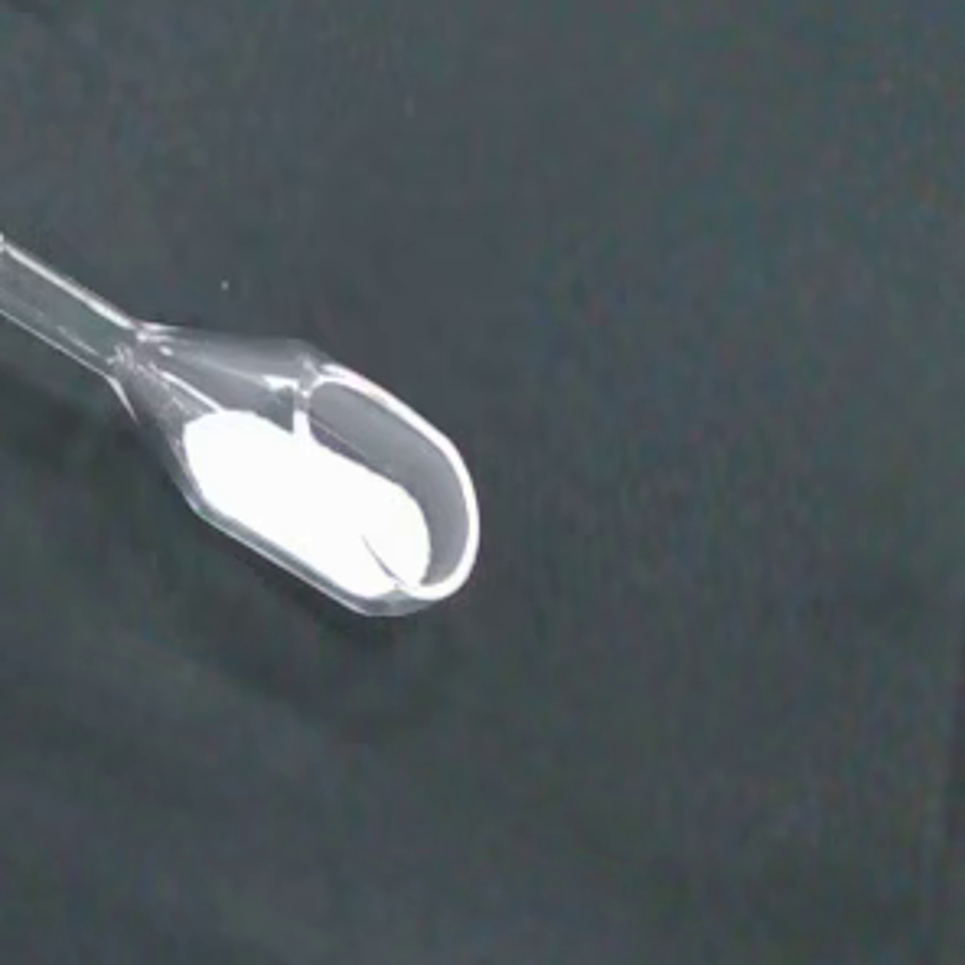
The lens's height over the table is 0.288 meters.
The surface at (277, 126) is 0.000 meters above the table.
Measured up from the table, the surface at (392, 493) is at 0.016 meters.
